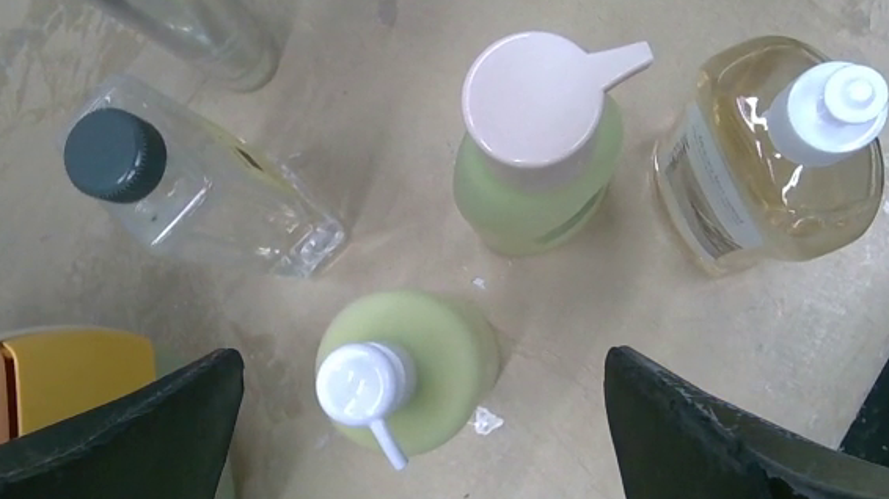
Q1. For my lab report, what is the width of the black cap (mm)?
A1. 38

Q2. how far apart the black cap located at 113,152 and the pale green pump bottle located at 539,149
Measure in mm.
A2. 159

